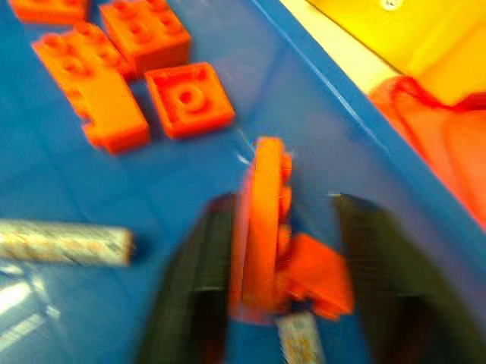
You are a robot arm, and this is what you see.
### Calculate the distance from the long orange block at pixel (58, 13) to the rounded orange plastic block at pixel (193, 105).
89mm

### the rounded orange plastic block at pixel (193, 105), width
33mm

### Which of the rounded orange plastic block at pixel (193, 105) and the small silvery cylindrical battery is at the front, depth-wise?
The small silvery cylindrical battery

